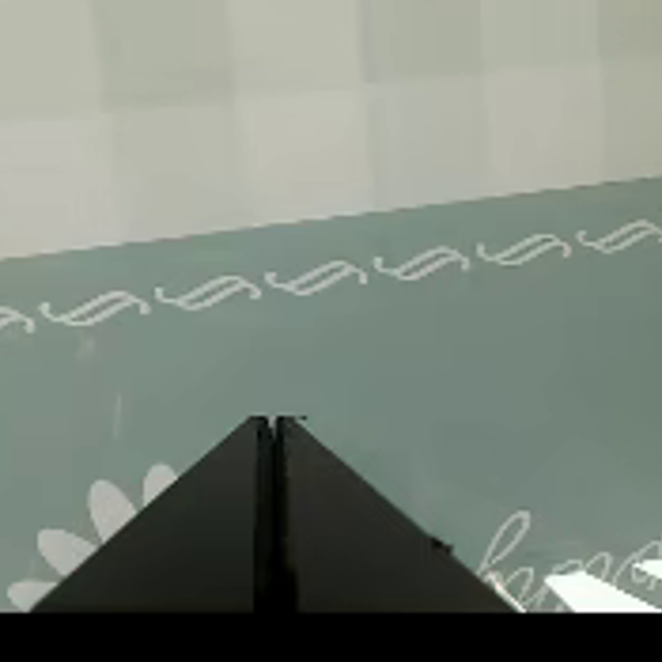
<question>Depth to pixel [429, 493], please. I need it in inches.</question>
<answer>About 12.4 inches.</answer>
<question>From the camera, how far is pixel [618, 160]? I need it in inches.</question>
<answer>About 12.0 inches.</answer>
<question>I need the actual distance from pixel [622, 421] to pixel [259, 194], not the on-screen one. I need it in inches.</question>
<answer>About 6.0 inches.</answer>
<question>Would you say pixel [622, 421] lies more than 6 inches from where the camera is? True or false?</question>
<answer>True.</answer>
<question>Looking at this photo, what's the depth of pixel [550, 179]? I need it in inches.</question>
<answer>About 11.9 inches.</answer>
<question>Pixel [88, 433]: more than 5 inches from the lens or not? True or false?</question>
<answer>True.</answer>
